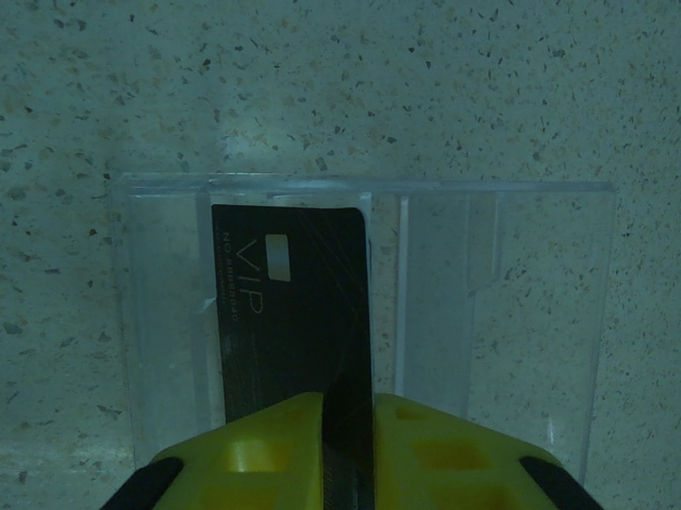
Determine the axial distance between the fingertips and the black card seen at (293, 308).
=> about 11 mm
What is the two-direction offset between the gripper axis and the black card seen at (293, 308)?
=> left by 12 mm, up by 21 mm
